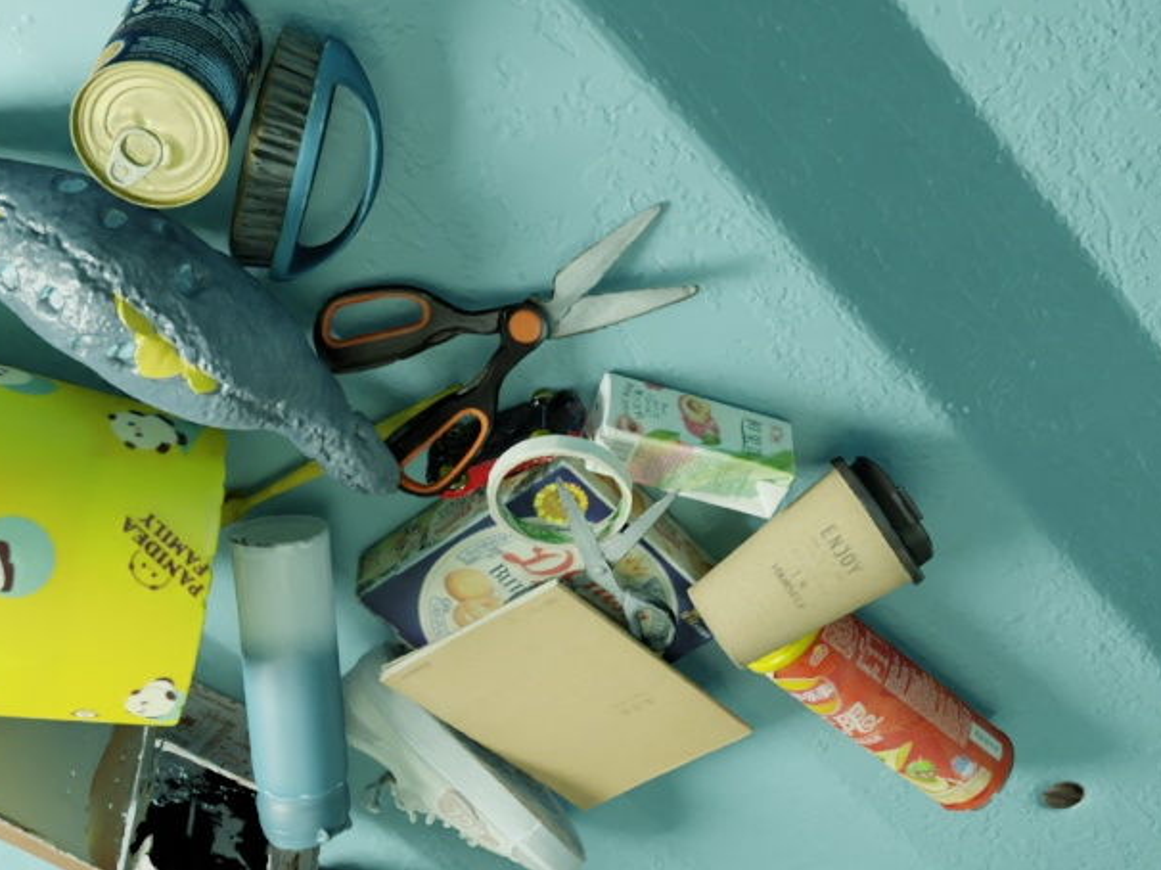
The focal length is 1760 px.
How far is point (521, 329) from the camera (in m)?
1.01
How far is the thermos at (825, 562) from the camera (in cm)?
108.1
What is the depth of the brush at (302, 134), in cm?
93.5
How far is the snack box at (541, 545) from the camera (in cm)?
114.4
